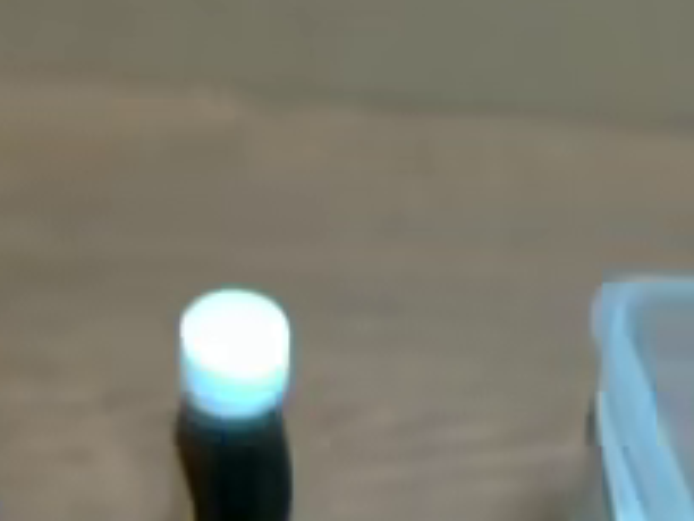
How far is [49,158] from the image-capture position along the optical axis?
22.39 inches

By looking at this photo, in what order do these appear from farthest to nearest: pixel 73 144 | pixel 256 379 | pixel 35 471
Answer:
pixel 73 144
pixel 35 471
pixel 256 379

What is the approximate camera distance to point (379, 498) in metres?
0.403

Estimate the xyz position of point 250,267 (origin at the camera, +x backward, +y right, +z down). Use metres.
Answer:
(-0.507, -0.044, 0.003)

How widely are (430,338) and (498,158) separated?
6.43 inches

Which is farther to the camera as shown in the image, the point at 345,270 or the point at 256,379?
the point at 345,270

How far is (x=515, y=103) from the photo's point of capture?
64.0 centimetres

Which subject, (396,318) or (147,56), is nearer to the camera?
(396,318)

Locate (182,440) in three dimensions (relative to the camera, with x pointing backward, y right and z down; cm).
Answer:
(-31.4, -4.7, 5.1)

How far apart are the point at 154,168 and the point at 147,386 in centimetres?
16.2

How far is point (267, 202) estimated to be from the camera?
1.815 feet

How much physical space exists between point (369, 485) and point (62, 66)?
0.341m

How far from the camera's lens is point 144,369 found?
0.447m

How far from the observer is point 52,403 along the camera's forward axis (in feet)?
1.404

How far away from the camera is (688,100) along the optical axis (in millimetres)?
639

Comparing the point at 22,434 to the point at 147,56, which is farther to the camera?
the point at 147,56

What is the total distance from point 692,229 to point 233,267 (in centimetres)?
23.6

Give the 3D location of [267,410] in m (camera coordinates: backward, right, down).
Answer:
(-0.303, -0.022, 0.041)

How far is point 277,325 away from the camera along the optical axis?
0.999ft

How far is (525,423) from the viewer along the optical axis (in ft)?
1.448

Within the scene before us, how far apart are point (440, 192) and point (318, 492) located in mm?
215

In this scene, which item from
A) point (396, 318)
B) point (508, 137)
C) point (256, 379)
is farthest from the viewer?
point (508, 137)

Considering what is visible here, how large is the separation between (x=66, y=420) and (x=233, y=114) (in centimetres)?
25.0
